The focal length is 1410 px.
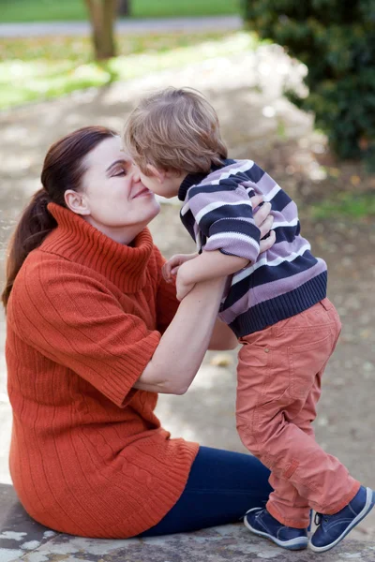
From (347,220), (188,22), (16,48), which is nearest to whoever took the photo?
(347,220)

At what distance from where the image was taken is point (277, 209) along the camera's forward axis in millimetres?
4433

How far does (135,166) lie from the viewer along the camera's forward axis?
4520mm

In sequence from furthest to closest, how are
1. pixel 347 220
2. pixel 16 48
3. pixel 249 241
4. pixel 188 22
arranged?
pixel 188 22 → pixel 16 48 → pixel 347 220 → pixel 249 241

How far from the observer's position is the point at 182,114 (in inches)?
161

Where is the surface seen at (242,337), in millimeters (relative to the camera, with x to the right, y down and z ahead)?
(171, 177, 4385)

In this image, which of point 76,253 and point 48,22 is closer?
point 76,253

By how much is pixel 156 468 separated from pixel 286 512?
1.45ft

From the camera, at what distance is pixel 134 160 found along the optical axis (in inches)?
170

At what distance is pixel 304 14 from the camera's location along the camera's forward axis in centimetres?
1350

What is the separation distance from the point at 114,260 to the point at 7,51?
26.9 m

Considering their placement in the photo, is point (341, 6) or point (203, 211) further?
point (341, 6)

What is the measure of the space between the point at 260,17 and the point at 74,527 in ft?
32.4

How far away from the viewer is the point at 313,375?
4.33m

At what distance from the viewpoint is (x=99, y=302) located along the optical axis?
4.25 meters

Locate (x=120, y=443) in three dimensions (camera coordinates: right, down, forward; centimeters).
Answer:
(-22, 53, 456)

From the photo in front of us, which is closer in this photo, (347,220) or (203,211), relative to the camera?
(203,211)

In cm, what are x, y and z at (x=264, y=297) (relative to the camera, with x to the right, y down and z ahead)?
(23, 5, 420)

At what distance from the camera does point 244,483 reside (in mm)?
4835

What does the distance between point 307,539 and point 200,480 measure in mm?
407

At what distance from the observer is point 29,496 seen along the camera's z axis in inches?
180

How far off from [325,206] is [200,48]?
16623 mm

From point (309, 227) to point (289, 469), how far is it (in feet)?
27.1
